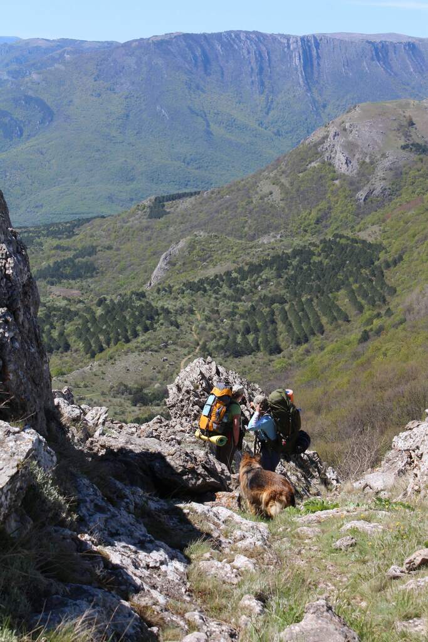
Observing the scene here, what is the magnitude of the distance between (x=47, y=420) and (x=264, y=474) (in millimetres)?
3282

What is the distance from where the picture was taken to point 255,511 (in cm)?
883

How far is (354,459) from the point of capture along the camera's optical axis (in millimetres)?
22125

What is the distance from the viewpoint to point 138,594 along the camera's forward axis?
5.59 metres

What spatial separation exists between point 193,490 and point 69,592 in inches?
215

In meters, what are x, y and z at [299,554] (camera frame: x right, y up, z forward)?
(0.98, -2.66, 7.12)

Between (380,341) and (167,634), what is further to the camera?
(380,341)

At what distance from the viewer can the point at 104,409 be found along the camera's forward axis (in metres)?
14.8

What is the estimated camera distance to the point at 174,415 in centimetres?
1644

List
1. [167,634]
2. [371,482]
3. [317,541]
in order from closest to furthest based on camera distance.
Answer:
1. [167,634]
2. [317,541]
3. [371,482]

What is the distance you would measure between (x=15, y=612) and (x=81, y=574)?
105 centimetres

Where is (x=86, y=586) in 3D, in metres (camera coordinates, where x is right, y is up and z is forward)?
(-1.06, -2.21, 5.20)

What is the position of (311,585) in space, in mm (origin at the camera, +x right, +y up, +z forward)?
(931, -2537, 5984)

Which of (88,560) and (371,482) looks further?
(371,482)

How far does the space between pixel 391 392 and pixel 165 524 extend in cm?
4423

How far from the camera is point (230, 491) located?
10.7 meters

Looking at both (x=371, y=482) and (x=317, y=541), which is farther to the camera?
(x=371, y=482)

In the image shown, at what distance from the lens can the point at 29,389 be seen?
8.05 m

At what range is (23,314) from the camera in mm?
8484

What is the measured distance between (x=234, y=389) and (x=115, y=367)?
6643 centimetres

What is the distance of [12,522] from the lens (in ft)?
17.3

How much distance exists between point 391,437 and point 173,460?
2858 cm

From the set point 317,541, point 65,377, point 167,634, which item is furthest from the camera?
point 65,377
